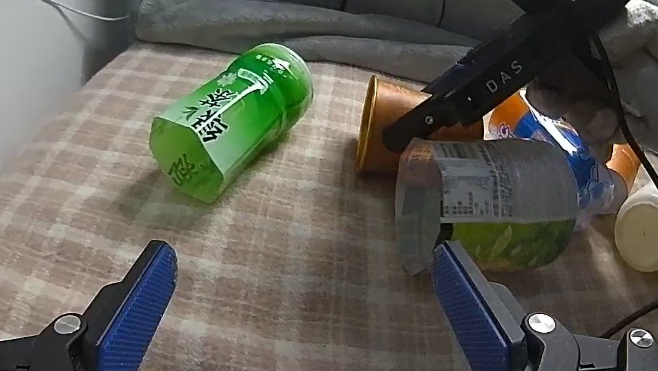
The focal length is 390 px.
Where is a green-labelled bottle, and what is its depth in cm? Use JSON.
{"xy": [209, 136], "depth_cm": 20.8}
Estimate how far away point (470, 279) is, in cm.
9.0
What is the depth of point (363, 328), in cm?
18.4
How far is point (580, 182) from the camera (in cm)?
22.6
